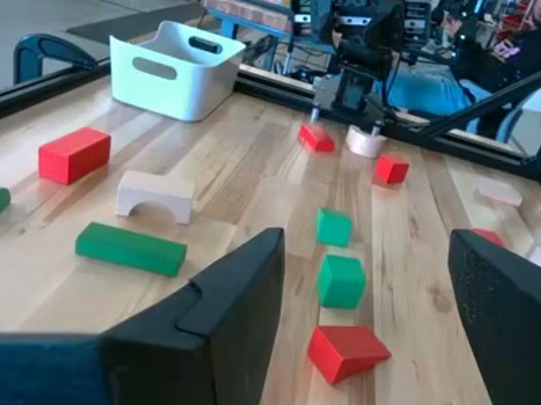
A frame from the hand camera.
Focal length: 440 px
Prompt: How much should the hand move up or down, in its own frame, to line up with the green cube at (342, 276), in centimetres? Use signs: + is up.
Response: -13.9

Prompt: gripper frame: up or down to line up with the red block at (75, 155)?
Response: down

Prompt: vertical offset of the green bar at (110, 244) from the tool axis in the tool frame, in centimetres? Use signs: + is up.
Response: -10.4

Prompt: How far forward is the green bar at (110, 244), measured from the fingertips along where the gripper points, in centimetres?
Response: 19.0

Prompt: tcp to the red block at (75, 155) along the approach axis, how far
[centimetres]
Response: 27.7

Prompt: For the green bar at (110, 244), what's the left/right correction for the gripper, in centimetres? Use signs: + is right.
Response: -17.7

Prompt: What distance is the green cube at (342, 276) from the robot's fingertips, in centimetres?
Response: 24.6

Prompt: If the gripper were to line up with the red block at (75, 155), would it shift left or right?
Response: left

